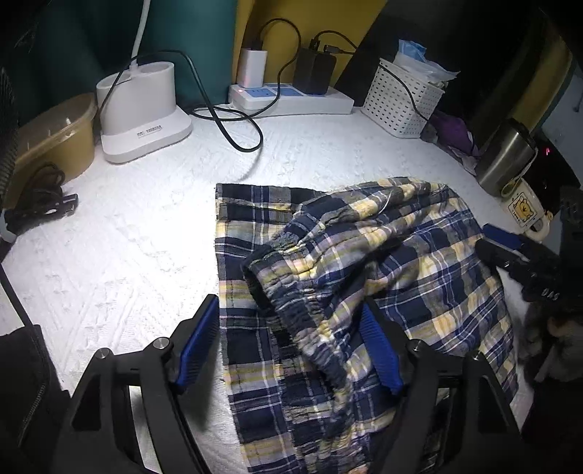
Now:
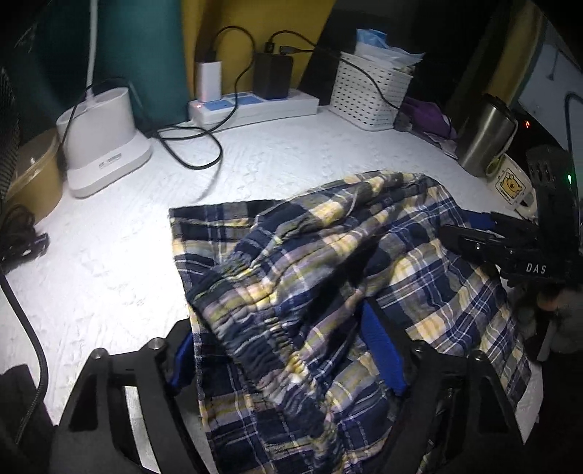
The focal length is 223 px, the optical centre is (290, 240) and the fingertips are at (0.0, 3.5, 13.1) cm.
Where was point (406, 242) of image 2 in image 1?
[429, 243]
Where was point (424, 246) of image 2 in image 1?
[445, 250]
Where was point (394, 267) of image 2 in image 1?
[421, 264]
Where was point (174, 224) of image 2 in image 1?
[221, 204]
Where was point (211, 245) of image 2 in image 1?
[254, 226]
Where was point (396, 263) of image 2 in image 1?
[422, 260]
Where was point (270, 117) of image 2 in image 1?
[308, 111]
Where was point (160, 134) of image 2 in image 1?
[197, 113]
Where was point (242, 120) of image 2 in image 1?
[281, 110]
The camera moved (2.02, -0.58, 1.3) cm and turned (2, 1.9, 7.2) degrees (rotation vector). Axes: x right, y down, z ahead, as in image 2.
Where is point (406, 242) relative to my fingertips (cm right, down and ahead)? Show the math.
Match in image 1: (429, 243)
Lens distortion: too large to triangulate
Depth by eye ≈ 12.7 cm
Right of the camera ≈ 7.3 cm
Down from the camera ≈ 0.1 cm
Offset = (right, down, depth) − fingertips = (7.3, 0.1, 12.7) − (0.0, 3.5, 13.1) = (7.3, -3.4, -0.4) cm
Between the fingers? no
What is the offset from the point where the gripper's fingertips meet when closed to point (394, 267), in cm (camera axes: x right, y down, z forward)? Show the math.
Match in image 1: (421, 264)
Lens distortion: too large to triangulate
Depth by eye ≈ 12.0 cm
Right of the camera ≈ 6.1 cm
Down from the camera ≈ 1.6 cm
Offset = (right, down, depth) − fingertips = (6.1, 1.6, 12.0) − (0.0, 3.5, 13.1) = (6.1, -1.9, -1.1) cm
Between the fingers? no
